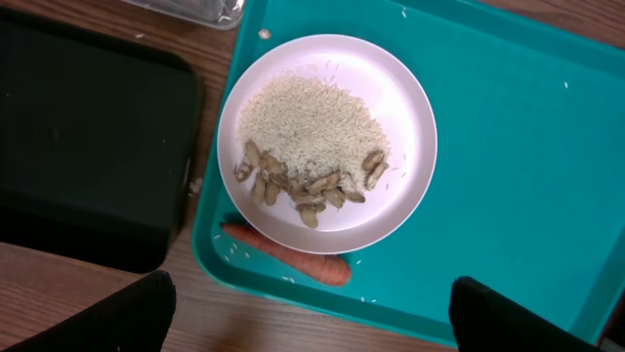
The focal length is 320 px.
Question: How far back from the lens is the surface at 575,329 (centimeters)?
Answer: 32.6cm

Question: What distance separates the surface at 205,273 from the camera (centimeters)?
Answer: 31.6cm

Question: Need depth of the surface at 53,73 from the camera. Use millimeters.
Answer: 273mm

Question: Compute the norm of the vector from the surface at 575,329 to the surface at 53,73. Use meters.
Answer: 0.559m

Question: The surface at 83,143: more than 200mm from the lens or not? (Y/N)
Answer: Y

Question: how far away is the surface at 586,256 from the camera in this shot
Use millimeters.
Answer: 314mm

